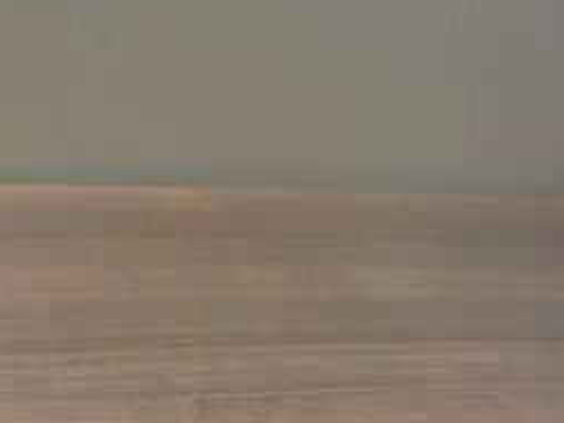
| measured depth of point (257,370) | 41 centimeters. |
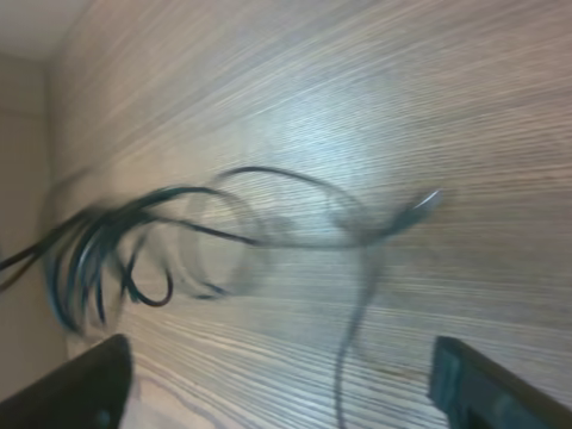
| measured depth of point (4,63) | 78 centimeters. |
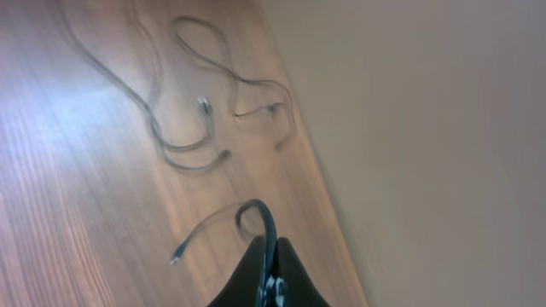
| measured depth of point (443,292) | 56 centimeters. |
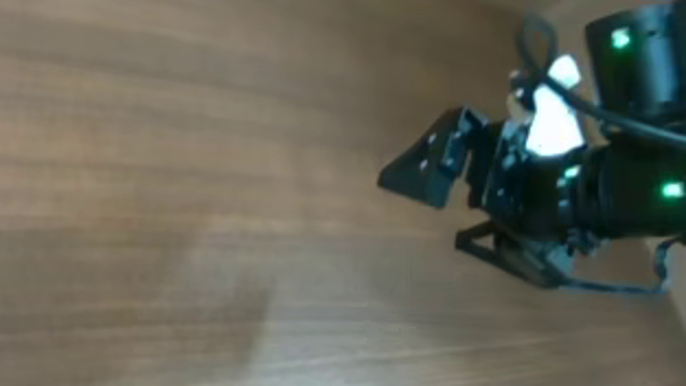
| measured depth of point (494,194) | 45 centimeters. |
